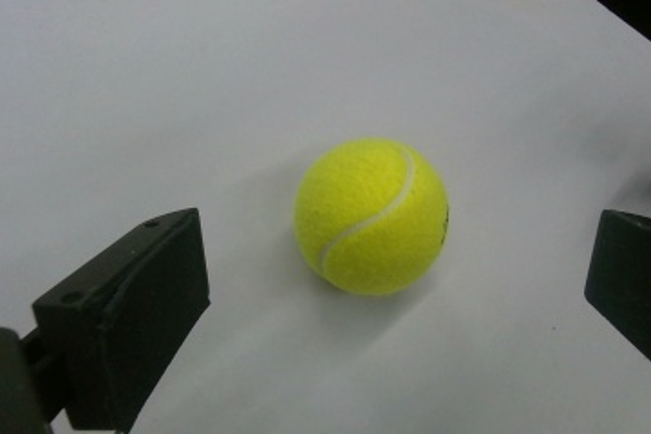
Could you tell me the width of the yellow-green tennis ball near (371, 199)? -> 0.060 meters
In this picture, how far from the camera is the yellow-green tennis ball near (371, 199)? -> 0.141 meters
